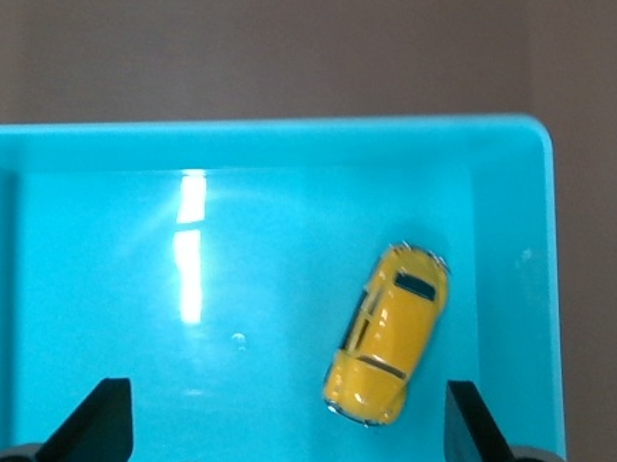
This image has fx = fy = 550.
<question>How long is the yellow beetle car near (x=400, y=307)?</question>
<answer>10.4cm</answer>
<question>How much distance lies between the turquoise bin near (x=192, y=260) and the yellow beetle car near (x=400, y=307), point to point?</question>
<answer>13.0cm</answer>
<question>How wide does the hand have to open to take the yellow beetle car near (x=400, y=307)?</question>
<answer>4.3cm</answer>
